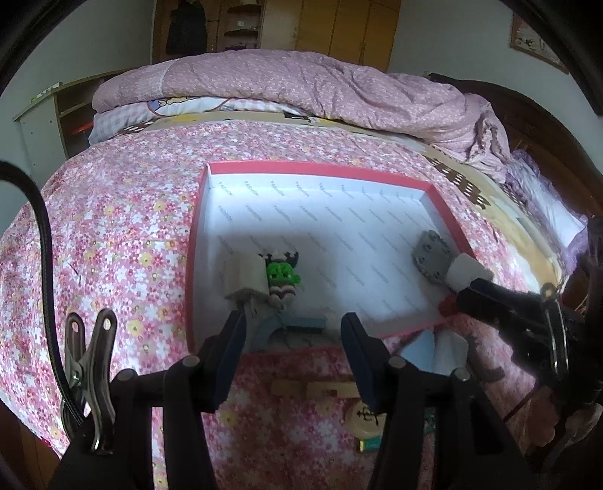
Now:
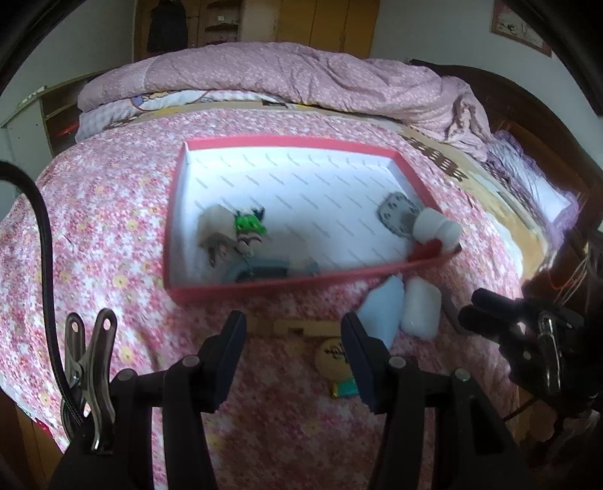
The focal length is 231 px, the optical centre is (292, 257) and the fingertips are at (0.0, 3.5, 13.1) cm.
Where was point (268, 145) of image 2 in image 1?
[299, 172]
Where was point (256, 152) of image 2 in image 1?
[286, 179]
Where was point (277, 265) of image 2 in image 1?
[312, 324]
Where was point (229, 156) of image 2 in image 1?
[256, 182]
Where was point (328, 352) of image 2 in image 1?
[360, 414]
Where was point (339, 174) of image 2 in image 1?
[373, 209]
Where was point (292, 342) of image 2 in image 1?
[324, 402]
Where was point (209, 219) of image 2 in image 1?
[238, 265]
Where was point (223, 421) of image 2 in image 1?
[249, 475]
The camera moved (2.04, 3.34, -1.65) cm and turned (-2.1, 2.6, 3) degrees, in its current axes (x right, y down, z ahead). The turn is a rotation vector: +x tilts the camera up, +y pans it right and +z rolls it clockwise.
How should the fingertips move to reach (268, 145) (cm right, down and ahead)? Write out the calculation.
Same point in image 1: (299, 172)
Lens distortion: too large to triangulate
Depth: about 24.7 cm
Right of the camera: about -2.8 cm
Down from the camera: about -13.1 cm
From the fingertips = (right, down, depth) - fingertips = (-2.8, -13.1, 24.7) - (0.0, 3.5, 13.1) = (-2.8, -16.6, 11.6) cm
Would closing now pinch that exact spot? no
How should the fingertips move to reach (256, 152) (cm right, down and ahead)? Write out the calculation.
Same point in image 1: (286, 179)
Lens distortion: too large to triangulate
Depth: about 25.0 cm
Right of the camera: about -4.2 cm
Down from the camera: about -12.3 cm
From the fingertips = (right, down, depth) - fingertips = (-4.2, -12.3, 25.0) - (0.0, 3.5, 13.1) = (-4.2, -15.8, 11.9) cm
Would closing now pinch that exact spot? no
